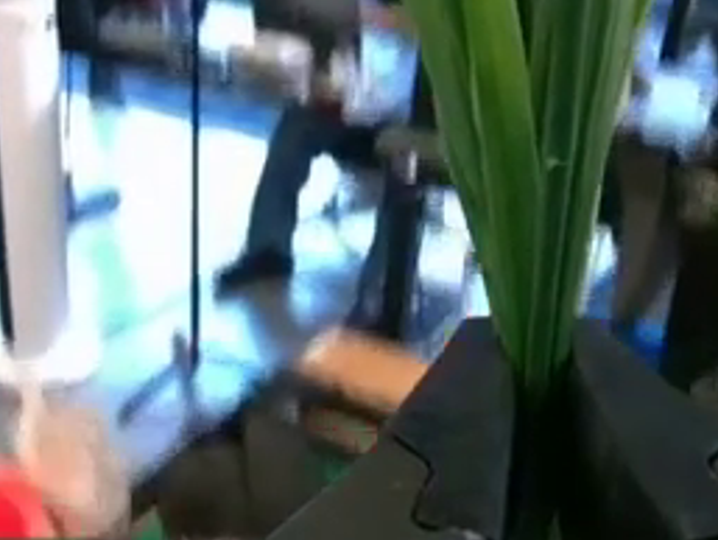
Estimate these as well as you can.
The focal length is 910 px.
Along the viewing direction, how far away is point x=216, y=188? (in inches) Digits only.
128.3
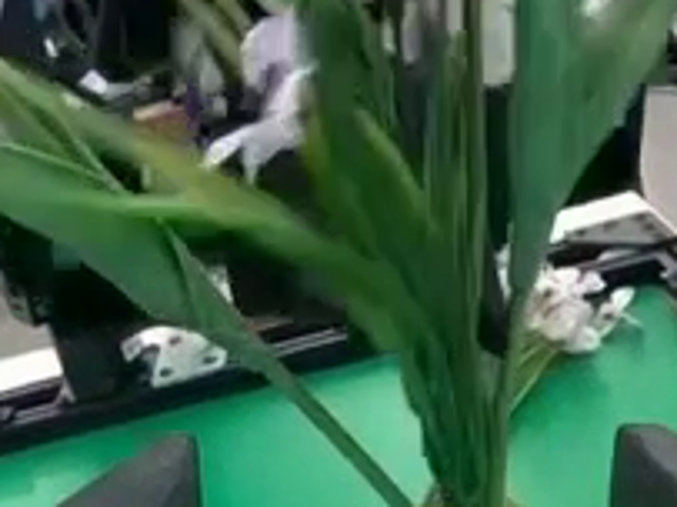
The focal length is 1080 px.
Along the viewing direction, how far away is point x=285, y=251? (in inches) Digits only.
8.4
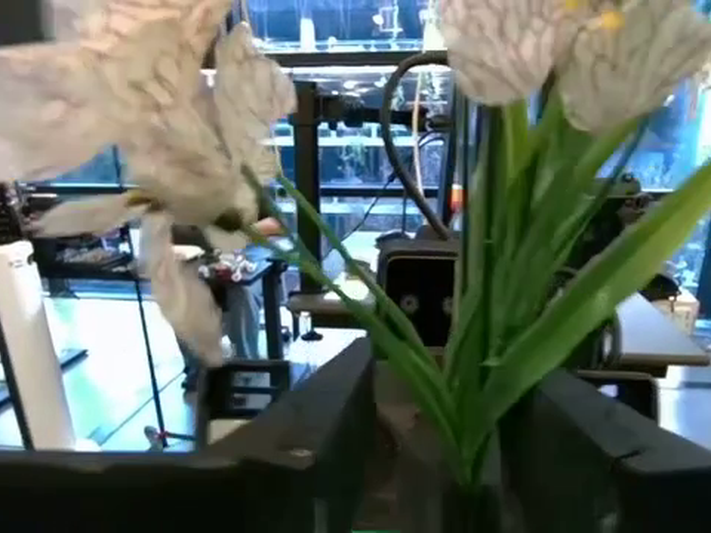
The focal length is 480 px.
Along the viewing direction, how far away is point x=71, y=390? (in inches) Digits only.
102.2
